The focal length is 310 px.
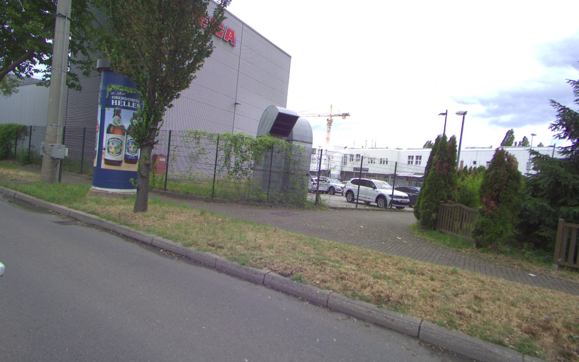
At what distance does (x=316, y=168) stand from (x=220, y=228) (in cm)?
752

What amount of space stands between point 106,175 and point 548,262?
12316 mm

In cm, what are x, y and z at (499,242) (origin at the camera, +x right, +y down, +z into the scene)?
(550, 156, 797)

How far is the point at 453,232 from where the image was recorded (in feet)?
31.2

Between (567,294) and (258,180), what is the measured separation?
390 inches

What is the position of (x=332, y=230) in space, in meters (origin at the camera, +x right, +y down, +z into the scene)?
(1.29, 1.44, 9.25)

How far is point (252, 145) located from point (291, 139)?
2810 millimetres

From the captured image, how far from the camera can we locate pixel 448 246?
8539 mm

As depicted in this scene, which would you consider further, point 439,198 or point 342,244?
point 439,198

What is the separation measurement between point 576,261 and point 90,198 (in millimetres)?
12962

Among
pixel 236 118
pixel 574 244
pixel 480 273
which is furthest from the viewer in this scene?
pixel 236 118

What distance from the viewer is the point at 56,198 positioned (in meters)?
9.04

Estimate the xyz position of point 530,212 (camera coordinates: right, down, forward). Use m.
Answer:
(6.63, 0.83, 8.37)

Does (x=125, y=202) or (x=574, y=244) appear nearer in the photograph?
(x=574, y=244)

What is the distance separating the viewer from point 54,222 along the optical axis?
7.36 meters

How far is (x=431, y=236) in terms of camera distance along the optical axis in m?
9.72

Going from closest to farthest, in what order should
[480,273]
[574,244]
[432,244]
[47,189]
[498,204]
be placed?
[480,273] < [574,244] < [498,204] < [432,244] < [47,189]

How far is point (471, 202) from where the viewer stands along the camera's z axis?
10595 mm

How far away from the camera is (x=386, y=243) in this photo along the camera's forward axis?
805 cm

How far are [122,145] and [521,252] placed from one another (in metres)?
11.8

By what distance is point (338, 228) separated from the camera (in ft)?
32.1

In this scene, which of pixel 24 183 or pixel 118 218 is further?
pixel 24 183

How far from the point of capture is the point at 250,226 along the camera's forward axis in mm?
7848
